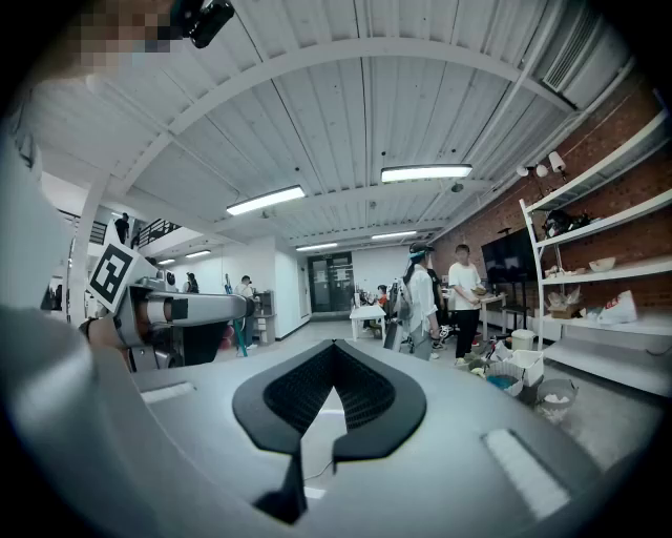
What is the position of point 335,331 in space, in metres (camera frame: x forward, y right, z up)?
(4.273, -0.028, -1.889)

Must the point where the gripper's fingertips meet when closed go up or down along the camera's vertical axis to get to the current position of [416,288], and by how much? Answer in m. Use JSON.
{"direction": "down", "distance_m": 0.170}

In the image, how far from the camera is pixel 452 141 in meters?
1.485

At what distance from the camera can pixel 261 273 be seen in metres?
4.100

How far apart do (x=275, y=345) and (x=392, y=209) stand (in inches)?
168.80

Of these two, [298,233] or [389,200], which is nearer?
[389,200]

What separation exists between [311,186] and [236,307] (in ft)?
8.863

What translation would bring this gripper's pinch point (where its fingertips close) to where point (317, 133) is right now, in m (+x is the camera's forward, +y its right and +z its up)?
(1.374, -0.204, 1.518)

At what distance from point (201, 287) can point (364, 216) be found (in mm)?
5451

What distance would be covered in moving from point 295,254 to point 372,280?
266.3 cm

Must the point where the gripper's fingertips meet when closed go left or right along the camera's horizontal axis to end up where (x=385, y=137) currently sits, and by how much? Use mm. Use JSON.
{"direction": "right", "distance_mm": 597}

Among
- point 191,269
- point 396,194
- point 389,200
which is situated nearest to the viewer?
point 396,194

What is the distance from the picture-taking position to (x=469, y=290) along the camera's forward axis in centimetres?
172.8

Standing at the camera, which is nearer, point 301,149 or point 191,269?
point 301,149

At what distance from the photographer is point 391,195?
260.6 cm

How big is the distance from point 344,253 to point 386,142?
3798 mm

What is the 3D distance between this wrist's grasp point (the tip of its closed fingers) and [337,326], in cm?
496.0

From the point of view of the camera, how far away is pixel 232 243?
14.178 feet

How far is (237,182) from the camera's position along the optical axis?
81.26 inches

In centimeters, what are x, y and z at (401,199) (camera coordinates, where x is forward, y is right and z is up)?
(307.4, 137.3, 138.0)

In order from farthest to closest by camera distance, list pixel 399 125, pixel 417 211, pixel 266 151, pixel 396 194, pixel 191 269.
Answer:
pixel 191 269 → pixel 417 211 → pixel 396 194 → pixel 266 151 → pixel 399 125

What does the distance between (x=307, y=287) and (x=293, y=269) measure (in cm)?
77.0

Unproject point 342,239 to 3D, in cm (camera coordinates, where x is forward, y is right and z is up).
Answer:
(470.7, 19.0, 76.5)

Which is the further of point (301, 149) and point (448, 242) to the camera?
point (448, 242)

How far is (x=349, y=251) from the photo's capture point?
521.9 centimetres

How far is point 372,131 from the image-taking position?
1.484 meters

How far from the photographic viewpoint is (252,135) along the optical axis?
1334mm
